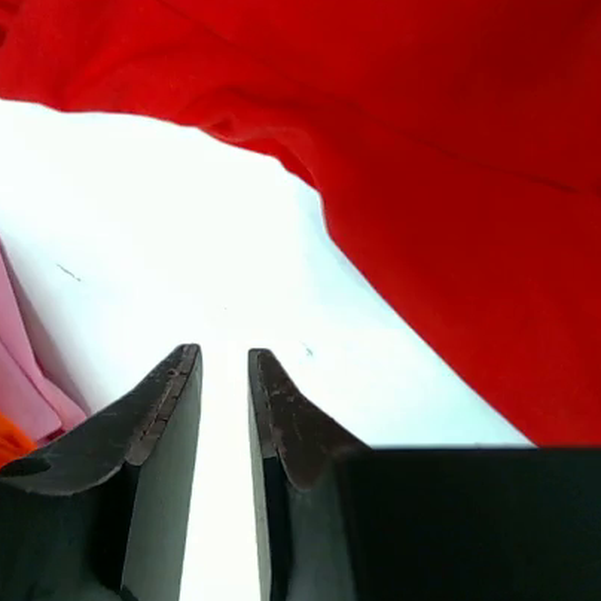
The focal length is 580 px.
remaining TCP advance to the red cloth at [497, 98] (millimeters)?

about 95 millimeters

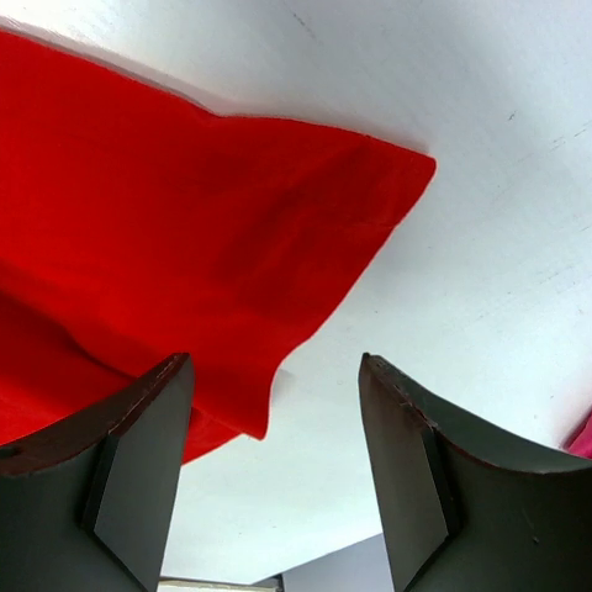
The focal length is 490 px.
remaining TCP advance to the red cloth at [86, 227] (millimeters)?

about 29 millimeters

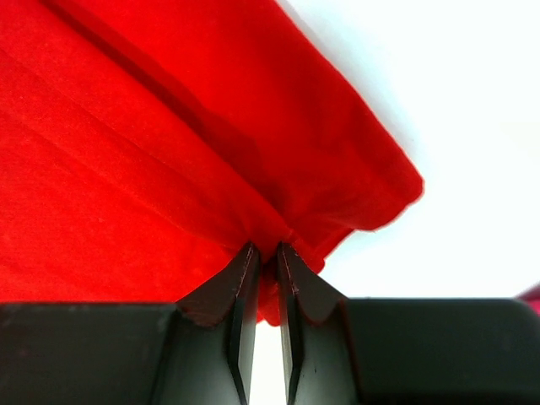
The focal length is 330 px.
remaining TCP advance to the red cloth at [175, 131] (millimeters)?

about 22 millimeters

